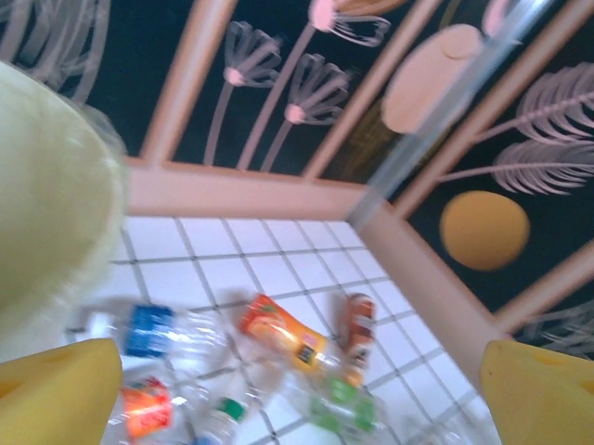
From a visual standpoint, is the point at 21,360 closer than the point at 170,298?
Yes

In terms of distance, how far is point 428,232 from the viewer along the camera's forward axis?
90.3cm

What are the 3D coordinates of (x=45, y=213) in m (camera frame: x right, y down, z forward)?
(-0.184, -0.008, 0.268)

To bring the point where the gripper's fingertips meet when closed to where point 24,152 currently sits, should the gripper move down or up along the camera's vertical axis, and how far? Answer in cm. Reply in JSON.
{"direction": "up", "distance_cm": 8.6}

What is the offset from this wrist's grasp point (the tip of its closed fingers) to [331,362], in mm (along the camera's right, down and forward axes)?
(53, 172, 456)

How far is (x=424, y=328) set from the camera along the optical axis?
82.5cm

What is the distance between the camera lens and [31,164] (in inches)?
10.39

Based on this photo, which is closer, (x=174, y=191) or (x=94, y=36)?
(x=94, y=36)

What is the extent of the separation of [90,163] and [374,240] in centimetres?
85.4

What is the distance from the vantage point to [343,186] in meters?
0.917

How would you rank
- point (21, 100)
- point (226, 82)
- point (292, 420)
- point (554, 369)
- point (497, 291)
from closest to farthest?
point (554, 369), point (21, 100), point (292, 420), point (226, 82), point (497, 291)

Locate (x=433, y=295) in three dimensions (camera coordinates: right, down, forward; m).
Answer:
(0.337, 0.172, 0.889)

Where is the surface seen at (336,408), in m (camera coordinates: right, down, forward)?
(0.055, 0.246, 0.488)

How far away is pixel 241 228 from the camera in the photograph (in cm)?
74.8

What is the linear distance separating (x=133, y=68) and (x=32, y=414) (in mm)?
480

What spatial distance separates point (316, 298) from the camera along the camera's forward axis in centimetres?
70.9

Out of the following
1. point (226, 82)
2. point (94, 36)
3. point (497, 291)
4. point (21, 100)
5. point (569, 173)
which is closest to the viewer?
point (21, 100)

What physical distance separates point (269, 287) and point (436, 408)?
37.3cm

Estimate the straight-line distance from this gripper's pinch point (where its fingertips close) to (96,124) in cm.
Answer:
23.3

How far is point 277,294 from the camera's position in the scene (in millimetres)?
663

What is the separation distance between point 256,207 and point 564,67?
2.181 ft

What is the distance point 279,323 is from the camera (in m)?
0.533

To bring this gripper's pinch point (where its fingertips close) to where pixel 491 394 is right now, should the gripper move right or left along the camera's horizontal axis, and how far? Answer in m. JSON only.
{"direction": "right", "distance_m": 0.047}

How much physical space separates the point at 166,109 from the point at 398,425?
0.603 m

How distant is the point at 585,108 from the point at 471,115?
207 mm

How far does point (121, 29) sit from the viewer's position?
41.7cm

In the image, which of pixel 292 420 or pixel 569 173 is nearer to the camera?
pixel 292 420
